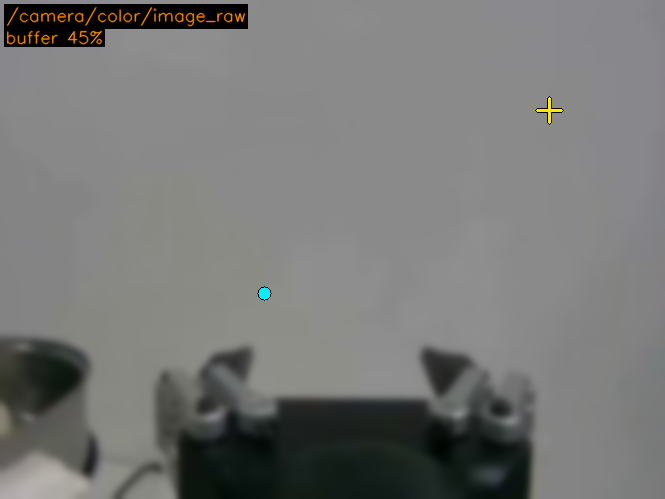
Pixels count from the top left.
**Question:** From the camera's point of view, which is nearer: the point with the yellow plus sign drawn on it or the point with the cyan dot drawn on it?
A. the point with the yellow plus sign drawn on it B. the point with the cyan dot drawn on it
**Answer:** A

